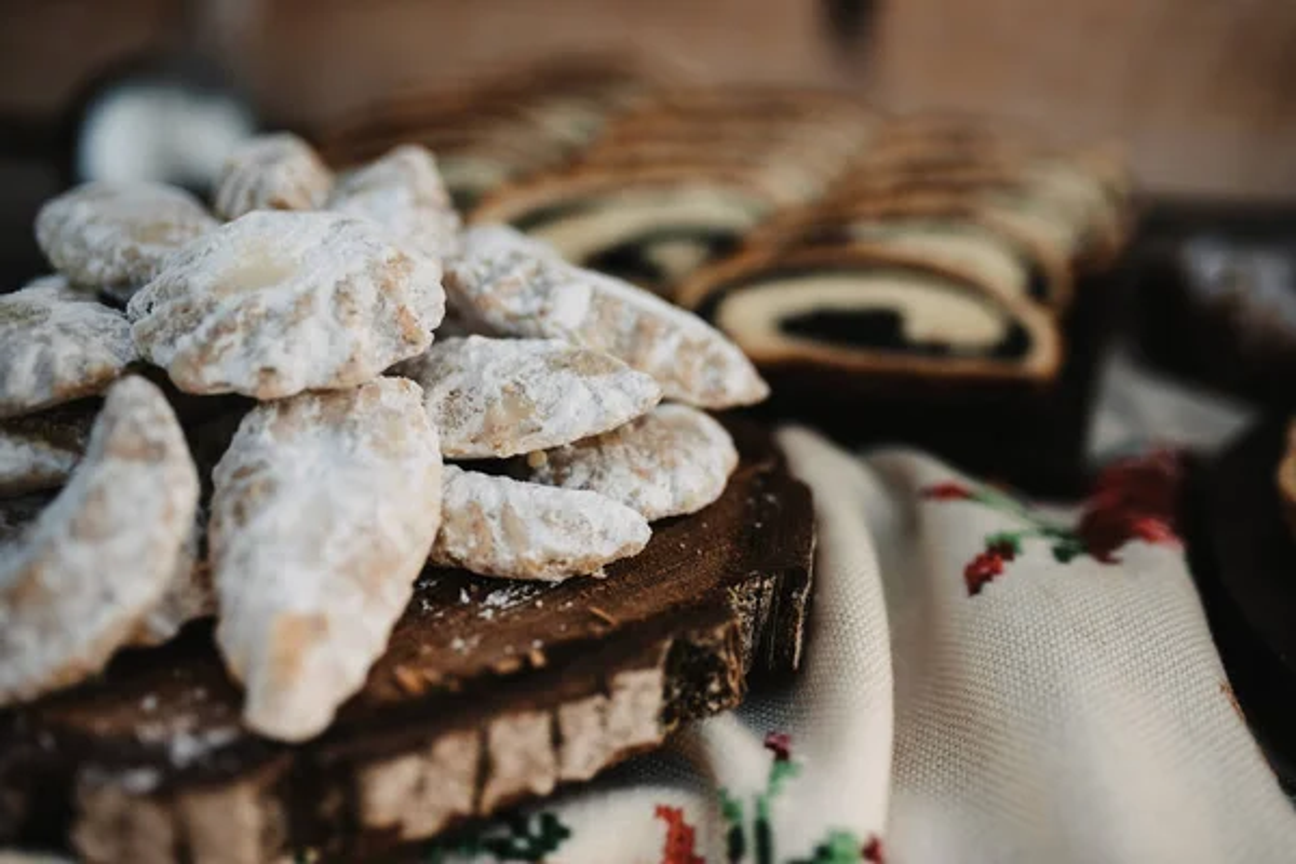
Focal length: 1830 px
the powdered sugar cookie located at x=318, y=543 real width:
3.6cm
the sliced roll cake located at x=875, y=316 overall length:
9.8cm
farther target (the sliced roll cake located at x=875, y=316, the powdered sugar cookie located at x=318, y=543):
the sliced roll cake
